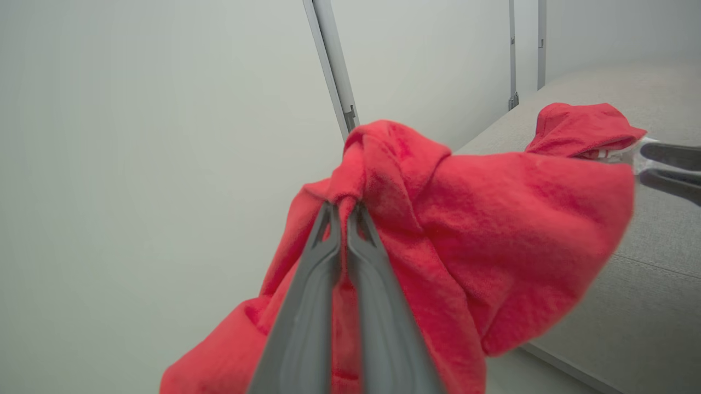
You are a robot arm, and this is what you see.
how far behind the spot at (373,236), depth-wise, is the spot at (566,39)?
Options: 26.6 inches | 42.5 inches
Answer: 42.5 inches
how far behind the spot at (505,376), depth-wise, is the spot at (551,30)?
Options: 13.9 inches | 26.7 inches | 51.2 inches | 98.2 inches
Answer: 26.7 inches
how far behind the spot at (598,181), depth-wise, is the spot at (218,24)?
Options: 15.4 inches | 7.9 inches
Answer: 15.4 inches
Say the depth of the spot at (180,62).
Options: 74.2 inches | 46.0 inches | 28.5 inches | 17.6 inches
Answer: 17.6 inches
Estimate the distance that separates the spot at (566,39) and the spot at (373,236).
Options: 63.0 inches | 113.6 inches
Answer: 63.0 inches
